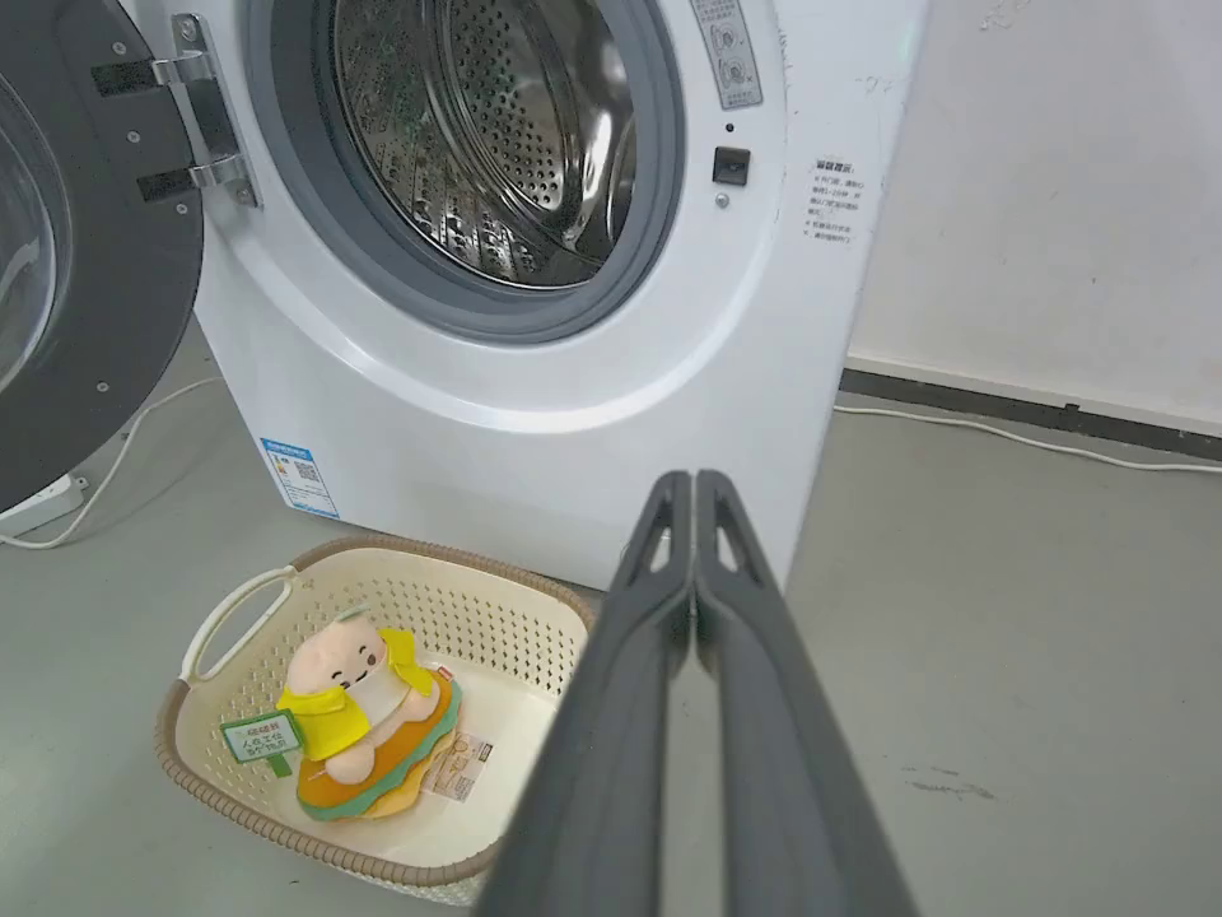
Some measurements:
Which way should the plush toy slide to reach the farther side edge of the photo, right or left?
Right.
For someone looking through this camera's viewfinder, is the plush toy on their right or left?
Left.
